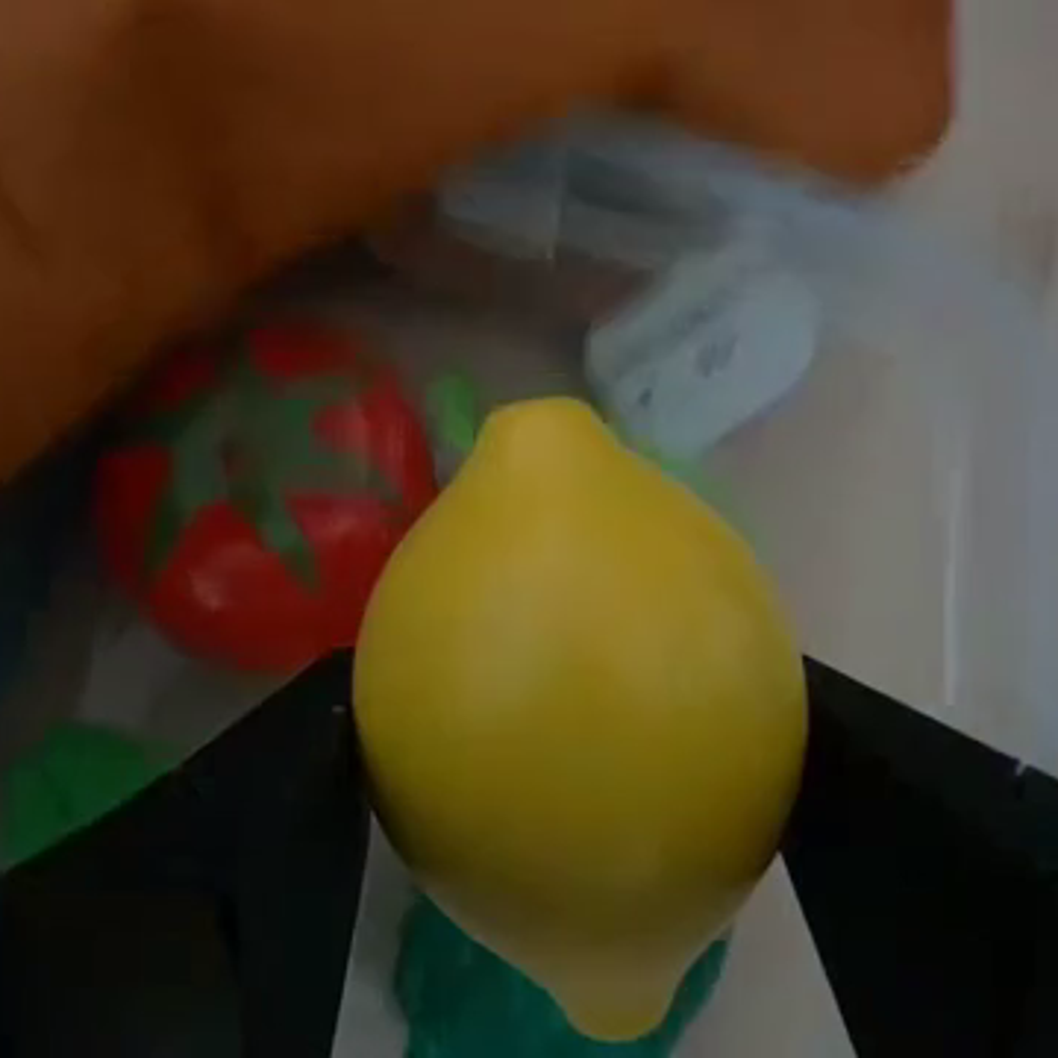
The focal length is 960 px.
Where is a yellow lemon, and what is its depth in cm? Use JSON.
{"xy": [577, 706], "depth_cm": 7.8}
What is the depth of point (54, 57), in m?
0.104
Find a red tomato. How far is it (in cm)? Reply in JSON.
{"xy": [254, 515], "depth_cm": 13.7}
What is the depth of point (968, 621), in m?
0.228
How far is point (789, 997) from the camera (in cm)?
19.7
